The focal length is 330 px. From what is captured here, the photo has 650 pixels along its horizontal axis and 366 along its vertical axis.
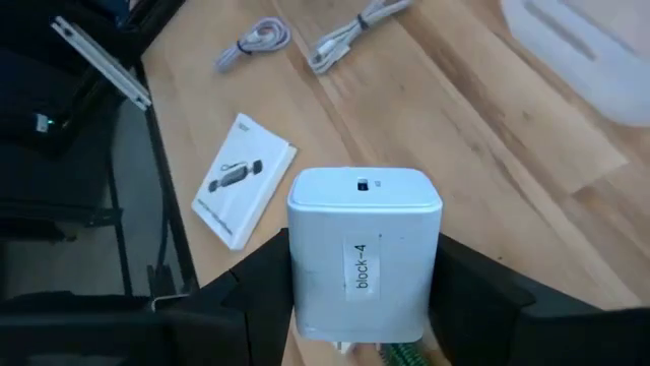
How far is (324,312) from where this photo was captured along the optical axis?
0.292ft

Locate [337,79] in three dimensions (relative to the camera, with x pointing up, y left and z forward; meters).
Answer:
(0.099, -0.005, 0.307)

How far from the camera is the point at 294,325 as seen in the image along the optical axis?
0.910 ft

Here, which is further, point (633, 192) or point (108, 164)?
point (108, 164)

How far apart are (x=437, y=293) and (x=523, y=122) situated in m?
0.18

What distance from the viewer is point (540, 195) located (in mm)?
205

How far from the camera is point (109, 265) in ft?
6.50

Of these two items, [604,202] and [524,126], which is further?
[524,126]

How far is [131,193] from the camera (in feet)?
6.57

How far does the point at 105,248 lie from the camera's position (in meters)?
2.04

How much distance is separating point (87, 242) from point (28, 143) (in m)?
2.02

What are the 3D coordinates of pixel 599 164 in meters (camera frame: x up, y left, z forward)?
(0.013, -0.158, 0.192)

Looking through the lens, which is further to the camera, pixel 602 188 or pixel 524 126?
pixel 524 126

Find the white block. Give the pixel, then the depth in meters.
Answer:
(363,249), 0.081 meters

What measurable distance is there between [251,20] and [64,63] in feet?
1.28

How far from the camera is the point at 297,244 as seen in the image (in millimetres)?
83

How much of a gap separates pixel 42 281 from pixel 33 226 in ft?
1.54

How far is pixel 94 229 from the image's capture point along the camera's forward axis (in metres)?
2.16
